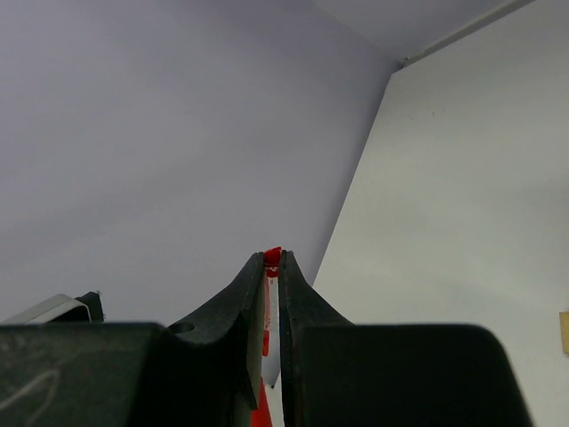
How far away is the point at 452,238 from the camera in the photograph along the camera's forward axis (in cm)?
42.1

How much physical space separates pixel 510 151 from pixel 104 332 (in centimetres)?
45.9

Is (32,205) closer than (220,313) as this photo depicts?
No

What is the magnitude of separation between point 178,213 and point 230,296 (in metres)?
0.561

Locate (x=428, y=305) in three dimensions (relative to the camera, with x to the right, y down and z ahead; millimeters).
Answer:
(170, 107, 418)

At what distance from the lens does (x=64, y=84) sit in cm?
55.8

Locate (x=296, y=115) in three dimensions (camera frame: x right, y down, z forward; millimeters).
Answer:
(21, -199, 695)

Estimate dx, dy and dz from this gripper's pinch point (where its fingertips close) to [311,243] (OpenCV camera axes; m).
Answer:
(0.057, 0.036, 0.570)

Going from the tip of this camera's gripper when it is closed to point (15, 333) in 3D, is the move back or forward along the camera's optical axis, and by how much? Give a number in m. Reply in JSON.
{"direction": "back", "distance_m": 0.114}

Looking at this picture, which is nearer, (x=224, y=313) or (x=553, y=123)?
(x=224, y=313)

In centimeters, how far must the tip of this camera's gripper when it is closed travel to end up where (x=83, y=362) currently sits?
11.7

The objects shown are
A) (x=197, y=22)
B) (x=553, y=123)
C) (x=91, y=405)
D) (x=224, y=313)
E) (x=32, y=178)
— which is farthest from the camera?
(x=197, y=22)

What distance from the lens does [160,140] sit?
2.015 feet

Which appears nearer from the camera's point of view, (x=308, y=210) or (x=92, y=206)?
(x=92, y=206)

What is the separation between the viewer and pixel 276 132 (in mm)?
683

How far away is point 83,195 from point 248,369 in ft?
1.988

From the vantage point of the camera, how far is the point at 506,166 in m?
0.391

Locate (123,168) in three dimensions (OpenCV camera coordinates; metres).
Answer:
(-0.278, -0.081, 0.596)

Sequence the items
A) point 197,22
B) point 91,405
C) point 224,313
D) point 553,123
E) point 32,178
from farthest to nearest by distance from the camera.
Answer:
1. point 197,22
2. point 32,178
3. point 553,123
4. point 224,313
5. point 91,405

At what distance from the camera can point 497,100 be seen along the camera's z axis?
17.38 inches

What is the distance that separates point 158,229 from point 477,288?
1.638ft

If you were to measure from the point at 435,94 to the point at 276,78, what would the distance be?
29.2cm

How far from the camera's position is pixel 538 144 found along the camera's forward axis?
0.365m

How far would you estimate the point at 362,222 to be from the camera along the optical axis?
0.620 m

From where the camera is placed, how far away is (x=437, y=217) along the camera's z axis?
0.458 metres

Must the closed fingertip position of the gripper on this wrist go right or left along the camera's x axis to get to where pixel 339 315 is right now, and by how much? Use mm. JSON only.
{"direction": "right", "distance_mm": 18}

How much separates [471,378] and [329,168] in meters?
0.705
